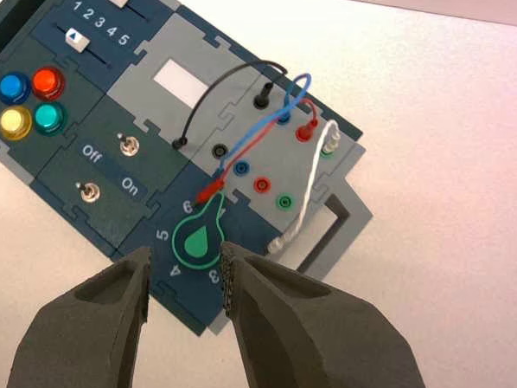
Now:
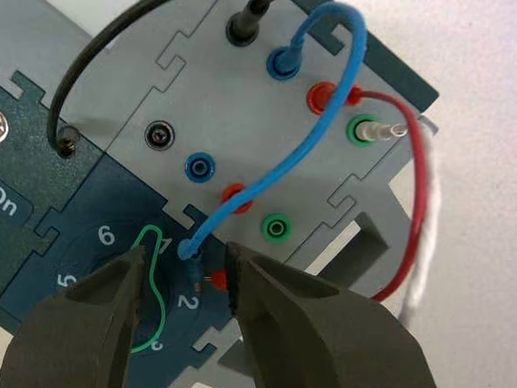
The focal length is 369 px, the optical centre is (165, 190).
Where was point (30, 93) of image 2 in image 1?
[153, 130]
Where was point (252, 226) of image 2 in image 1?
[271, 201]
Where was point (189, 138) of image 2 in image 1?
[235, 153]
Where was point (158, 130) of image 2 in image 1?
[219, 148]
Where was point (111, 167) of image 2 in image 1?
[192, 168]
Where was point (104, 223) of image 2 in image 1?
[187, 199]
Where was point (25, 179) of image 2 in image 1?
[144, 174]
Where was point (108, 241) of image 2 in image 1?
[188, 210]
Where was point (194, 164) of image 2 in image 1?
[238, 166]
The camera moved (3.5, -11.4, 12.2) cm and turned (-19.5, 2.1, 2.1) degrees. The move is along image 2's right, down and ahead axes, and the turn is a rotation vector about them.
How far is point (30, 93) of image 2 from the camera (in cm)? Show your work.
Match in image 1: (153, 130)
Lens distortion: small
Corrected for the turn = (153, 130) rotated by (19.5, -2.1, -2.1) degrees = (132, -12)
Shift in y = -12 − 93 = -105 px
Pixels from centre = -12 − 190 = -202 px
Depth = (focal length × move down − pixels from centre × move ahead) ÷ shift = (369 × (-11.4) − (-202) × 12.2) ÷ (-105) = (-4206.6 − (-2464.4)) ÷ (-105) = -1742.2 ÷ (-105) = 16.6 cm
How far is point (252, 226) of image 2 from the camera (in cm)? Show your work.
Match in image 1: (271, 201)
Lens distortion: small
Corrected for the turn = (271, 201) rotated by (19.5, -2.1, -2.1) degrees = (259, 68)
Shift in y = 68 − 226 = -158 px
Pixels from centre = 68 − 190 = -122 px
Depth = (focal length × move down − pixels from centre × move ahead) ÷ shift = (369 × (-11.4) − (-122) × 12.2) ÷ (-158) = (-4206.6 − (-1488.4)) ÷ (-158) = -2718.2 ÷ (-158) = 17.2 cm
